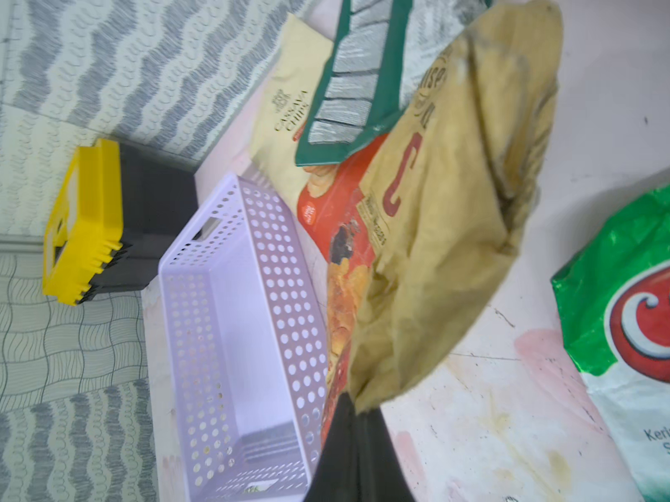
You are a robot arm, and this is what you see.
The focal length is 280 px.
Pixel column 273, row 154 — depth?
(a) 58.2 inches
(b) 30.7 inches
(c) 8.5 inches
(d) 16.2 inches
=> (d) 16.2 inches
Pixel column 306, row 452 — depth?
(a) 16.9 inches
(b) 10.4 inches
=> (b) 10.4 inches
Pixel column 392, row 41 — depth?
(a) 10.7 inches
(b) 17.7 inches
=> (a) 10.7 inches
Pixel column 146, row 331 — depth?
(a) 6.3 inches
(b) 29.7 inches
(c) 13.7 inches
=> (b) 29.7 inches
